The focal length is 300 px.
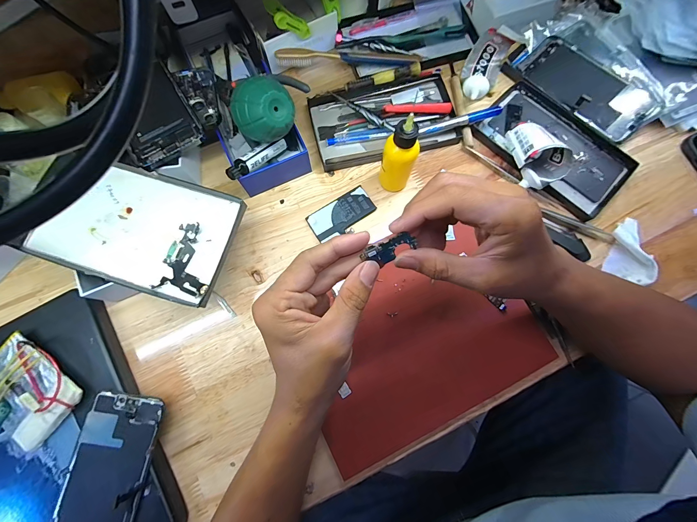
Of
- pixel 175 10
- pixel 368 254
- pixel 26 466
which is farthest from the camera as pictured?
pixel 175 10

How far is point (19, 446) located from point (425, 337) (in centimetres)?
38.5

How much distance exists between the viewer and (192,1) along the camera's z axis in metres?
0.307

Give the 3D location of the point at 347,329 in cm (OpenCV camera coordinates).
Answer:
(-0.1, 4.5, 19.4)

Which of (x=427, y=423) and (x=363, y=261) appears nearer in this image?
(x=363, y=261)

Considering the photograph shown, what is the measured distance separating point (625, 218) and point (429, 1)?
1.249 feet

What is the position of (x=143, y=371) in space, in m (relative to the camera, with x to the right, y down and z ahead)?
(-0.212, 0.114, 0.306)

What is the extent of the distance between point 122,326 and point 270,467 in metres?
0.233

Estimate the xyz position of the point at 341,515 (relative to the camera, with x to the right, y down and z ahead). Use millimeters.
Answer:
(-9, 328, 382)

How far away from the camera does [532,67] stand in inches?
14.98

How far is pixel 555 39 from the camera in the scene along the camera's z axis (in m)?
0.382

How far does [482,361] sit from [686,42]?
439 millimetres

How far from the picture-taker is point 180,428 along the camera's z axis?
0.294 metres

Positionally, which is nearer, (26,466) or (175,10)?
(26,466)

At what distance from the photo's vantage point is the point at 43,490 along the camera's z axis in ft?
0.837

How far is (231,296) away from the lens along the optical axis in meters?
0.326

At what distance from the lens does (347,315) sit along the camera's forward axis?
0.196 metres

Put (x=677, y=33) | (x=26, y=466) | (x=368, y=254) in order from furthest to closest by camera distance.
(x=677, y=33), (x=26, y=466), (x=368, y=254)

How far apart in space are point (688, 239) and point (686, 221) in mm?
23

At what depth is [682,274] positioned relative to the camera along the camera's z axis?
32.5 cm

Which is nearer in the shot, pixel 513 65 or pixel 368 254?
pixel 368 254

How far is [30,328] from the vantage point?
0.308m

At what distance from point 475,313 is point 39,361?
42.7 cm
